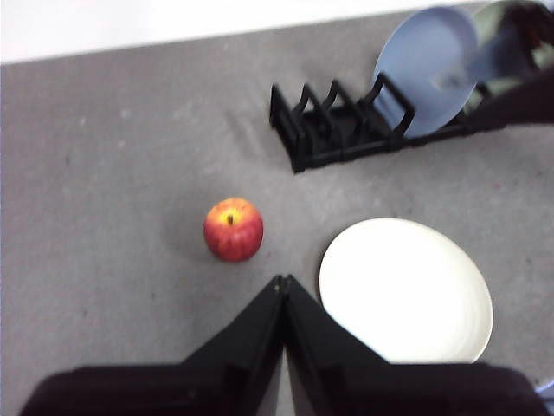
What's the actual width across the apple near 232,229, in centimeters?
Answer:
Approximately 6.9 centimeters.
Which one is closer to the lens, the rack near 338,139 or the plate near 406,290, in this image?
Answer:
The plate.
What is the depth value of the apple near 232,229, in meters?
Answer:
Approximately 0.450 meters.
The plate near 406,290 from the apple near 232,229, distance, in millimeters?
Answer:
Approximately 225 millimeters.
